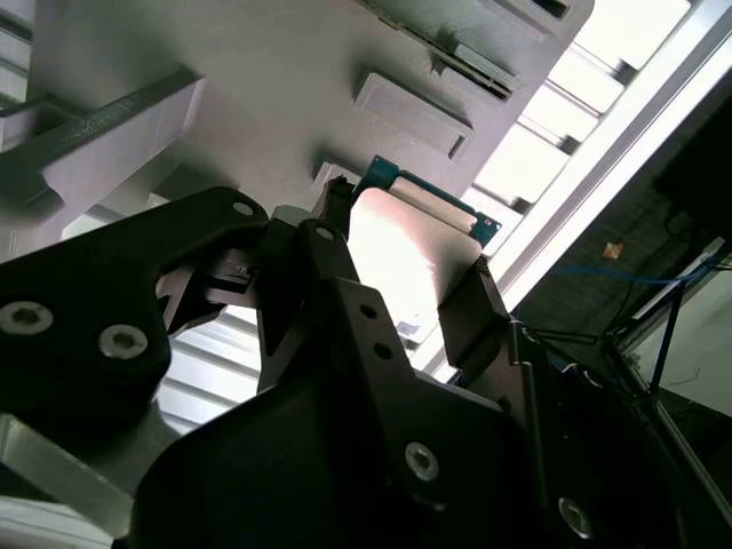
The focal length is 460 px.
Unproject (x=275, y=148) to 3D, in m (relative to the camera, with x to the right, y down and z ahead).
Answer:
(-0.046, -0.063, 0.231)

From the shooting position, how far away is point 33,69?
0.696 ft

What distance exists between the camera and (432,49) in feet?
0.615

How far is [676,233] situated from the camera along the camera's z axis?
3.788ft

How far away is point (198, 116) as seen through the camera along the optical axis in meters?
0.222

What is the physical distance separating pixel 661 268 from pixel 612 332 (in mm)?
219

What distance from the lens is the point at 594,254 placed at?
1203 mm

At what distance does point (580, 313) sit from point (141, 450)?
141.4 cm

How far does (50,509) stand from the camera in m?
0.443

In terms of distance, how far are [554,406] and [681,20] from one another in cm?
20.6

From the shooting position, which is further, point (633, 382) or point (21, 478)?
point (633, 382)

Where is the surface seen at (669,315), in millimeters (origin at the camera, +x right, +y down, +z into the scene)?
(723, 105, 1062)

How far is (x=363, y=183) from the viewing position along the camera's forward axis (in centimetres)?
14.7

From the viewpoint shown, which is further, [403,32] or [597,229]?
[597,229]

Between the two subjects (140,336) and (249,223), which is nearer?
(140,336)

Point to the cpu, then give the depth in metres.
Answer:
[402, 247], 0.148 metres

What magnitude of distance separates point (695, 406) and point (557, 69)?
1.641m

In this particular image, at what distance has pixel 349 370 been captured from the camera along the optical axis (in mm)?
78
